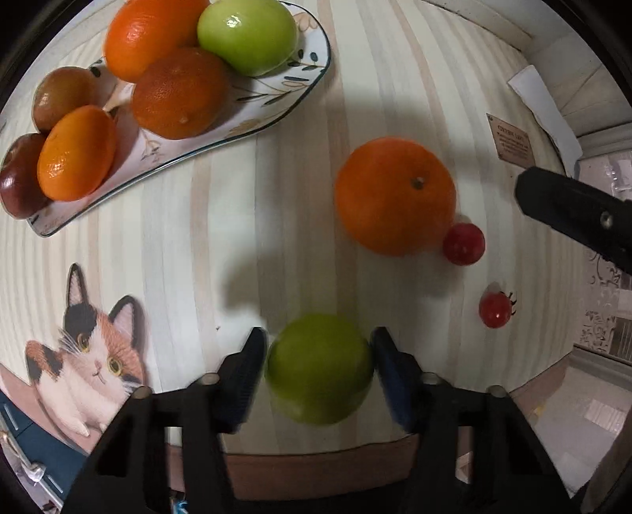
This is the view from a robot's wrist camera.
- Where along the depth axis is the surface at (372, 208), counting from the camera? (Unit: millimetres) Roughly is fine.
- 101 mm
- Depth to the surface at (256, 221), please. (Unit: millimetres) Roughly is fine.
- 133 mm
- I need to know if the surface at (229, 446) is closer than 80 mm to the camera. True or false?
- False
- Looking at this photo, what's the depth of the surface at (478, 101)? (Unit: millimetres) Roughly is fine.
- 148 mm
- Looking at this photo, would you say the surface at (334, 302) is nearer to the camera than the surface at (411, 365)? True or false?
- False
